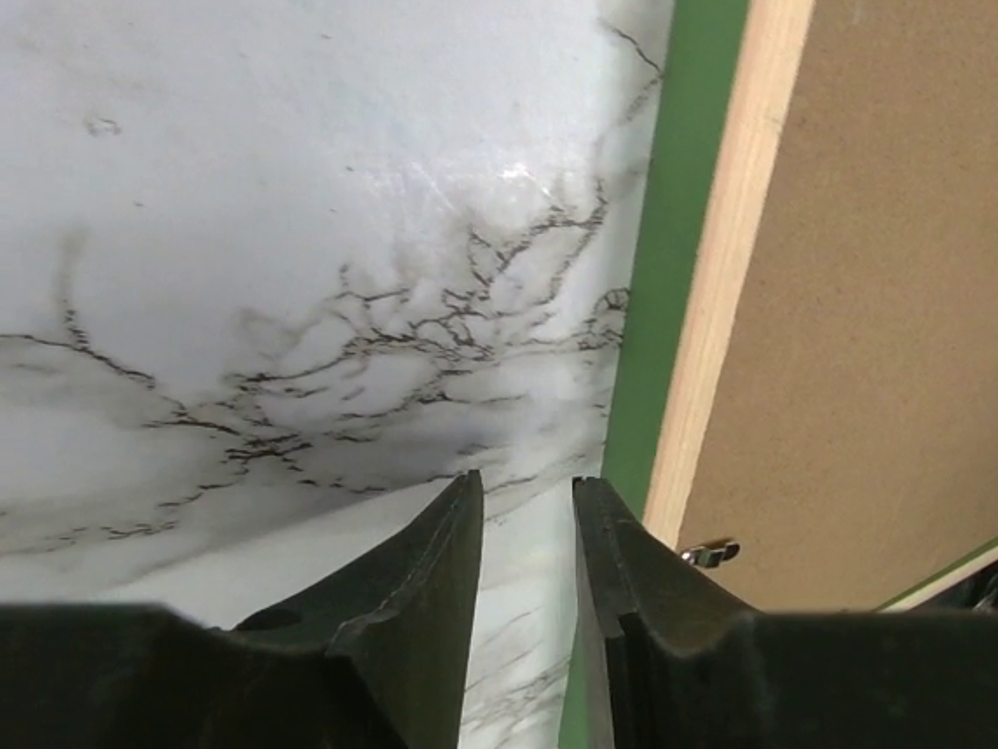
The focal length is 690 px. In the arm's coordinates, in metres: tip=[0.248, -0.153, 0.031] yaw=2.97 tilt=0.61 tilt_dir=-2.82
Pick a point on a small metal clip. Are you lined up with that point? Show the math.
Small metal clip: at (707, 556)
Going straight down, the gripper lands at: (496, 451)
Error right in the image: about 0.060 m
Error up in the image: about -0.056 m
Image right, in the arm's axes = (cos(yaw), sin(yaw)) = (cos(2.97), sin(2.97)) = (-0.985, 0.171)
Image up, in the arm's axes = (-sin(yaw), cos(yaw)) = (-0.171, -0.985)
Move = error right * image right + error up * image up = 0.060 * (-0.985, 0.171) + (-0.056) * (-0.171, -0.985) = (-0.050, 0.065) m
Goal = tip + move = (0.248, -0.153) + (-0.050, 0.065) = (0.198, -0.088) m
Distance to move = sqrt((-0.050)^2 + 0.065^2) = 0.082 m
Lined up (within 0.02 m)? 0.082 >= 0.02, so no
